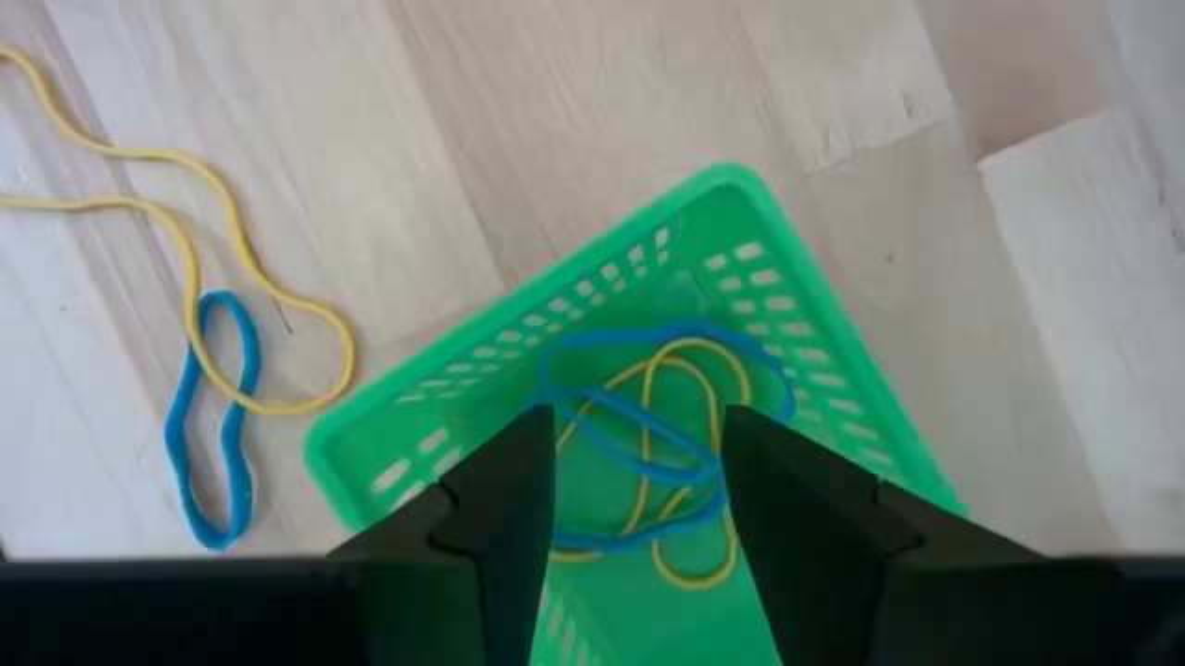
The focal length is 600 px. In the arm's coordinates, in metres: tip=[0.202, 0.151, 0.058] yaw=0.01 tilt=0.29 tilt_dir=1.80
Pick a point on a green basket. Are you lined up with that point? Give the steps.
Green basket: at (706, 259)
Spot straight below the gripper: (640, 377)
Error right in the image ≈ 0.017 m
Error up in the image ≈ 0.034 m
Image right, in the arm's axes = (cos(yaw), sin(yaw)) = (cos(0.01), sin(0.01)) = (1.000, 0.010)
Image up, in the arm's axes = (-sin(yaw), cos(yaw)) = (-0.010, 1.000)
Move = error right · image right + error up · image up = 0.017 · (1.000, 0.010) + 0.034 · (-0.010, 1.000) = (0.017, 0.034) m
Target = tip + move = (0.202, 0.151) + (0.017, 0.034) = (0.219, 0.185) m
Distance to move = √(0.017² + 0.034²) = 0.038 m
Lined up (within 0.02 m)? 0.038 ≥ 0.02, so no
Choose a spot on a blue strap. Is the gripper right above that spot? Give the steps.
Blue strap: at (215, 539)
Spot straight below the gripper: (640, 377)
Error right in the image ≈ -0.129 m
Error up in the image ≈ -0.052 m
Image right, in the arm's axes = (cos(yaw), sin(yaw)) = (cos(0.01), sin(0.01)) = (1.000, 0.010)
Image up, in the arm's axes = (-sin(yaw), cos(yaw)) = (-0.010, 1.000)
Move = error right · image right + error up · image up = -0.129 · (1.000, 0.010) + (-0.052) · (-0.010, 1.000) = (-0.128, -0.053) m
Target = tip + move = (0.202, 0.151) + (-0.128, -0.053) = (0.074, 0.098) m
Distance to move = √((-0.128)² + (-0.053)²) = 0.139 m
Lined up (within 0.02 m)? 0.139 ≥ 0.02, so no
